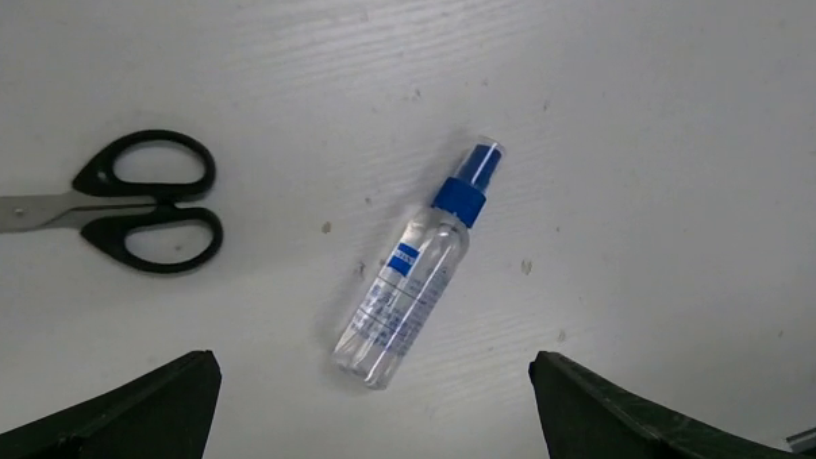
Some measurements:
- fingertip-to-bottle at (x=396, y=307) distance: 0.097 meters
- range to the black-handled scissors at (x=104, y=205) from gripper tips: 0.162 meters
